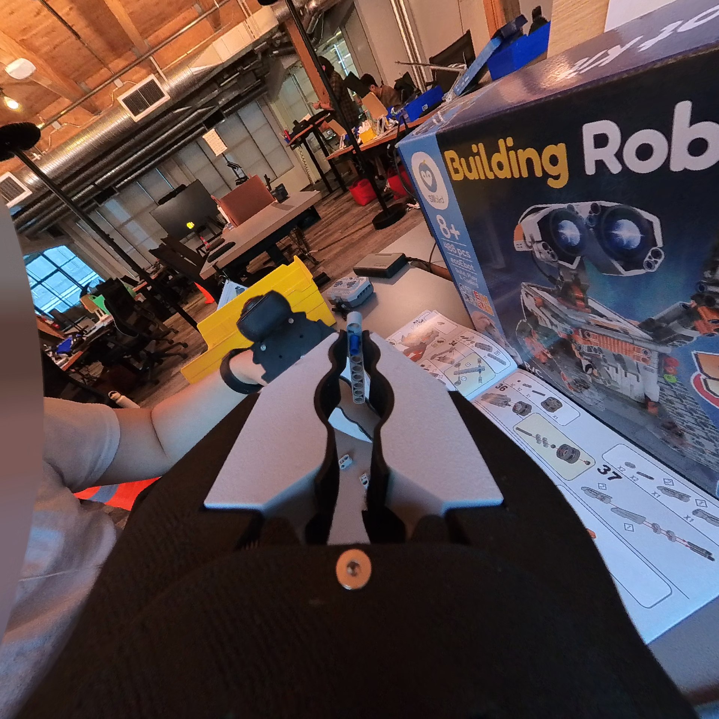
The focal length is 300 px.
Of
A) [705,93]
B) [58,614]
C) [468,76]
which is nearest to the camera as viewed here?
[705,93]

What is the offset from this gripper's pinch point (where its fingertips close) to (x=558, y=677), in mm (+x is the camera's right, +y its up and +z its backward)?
(28, -55, 114)

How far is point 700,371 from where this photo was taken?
0.420ft

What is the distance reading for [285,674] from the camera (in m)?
0.04

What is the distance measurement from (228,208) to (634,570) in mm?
3076

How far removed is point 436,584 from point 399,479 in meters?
0.02

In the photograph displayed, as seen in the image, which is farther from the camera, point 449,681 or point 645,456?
point 645,456

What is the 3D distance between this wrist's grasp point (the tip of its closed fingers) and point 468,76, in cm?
248.5

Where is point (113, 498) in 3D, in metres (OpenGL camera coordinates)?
(-0.917, -0.517, -1.125)

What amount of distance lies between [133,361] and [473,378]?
14.801 ft

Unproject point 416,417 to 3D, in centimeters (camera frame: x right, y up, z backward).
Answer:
(1.6, -1.6, -8.6)

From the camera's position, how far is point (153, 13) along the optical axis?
14.297ft

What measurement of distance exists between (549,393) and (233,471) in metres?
0.28

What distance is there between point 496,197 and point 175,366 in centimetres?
391.4

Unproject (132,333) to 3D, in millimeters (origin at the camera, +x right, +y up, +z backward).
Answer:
(-2307, 264, -3059)

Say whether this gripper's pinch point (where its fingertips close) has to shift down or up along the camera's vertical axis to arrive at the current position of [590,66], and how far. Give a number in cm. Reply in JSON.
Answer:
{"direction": "up", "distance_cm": 9.3}

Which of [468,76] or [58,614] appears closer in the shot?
[58,614]

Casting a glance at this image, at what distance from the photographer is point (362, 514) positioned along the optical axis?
10.93 inches

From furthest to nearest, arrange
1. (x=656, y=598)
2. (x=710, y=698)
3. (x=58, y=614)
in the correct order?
(x=58, y=614), (x=656, y=598), (x=710, y=698)

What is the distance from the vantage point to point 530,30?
1.79 meters

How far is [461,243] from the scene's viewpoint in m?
0.25

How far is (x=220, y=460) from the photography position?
0.241 ft

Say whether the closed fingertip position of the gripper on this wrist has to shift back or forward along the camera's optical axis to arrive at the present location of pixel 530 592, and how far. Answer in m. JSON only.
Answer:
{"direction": "back", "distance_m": 0.106}

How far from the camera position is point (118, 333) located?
3317 mm

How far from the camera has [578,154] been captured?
11.7 centimetres

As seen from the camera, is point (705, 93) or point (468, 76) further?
point (468, 76)
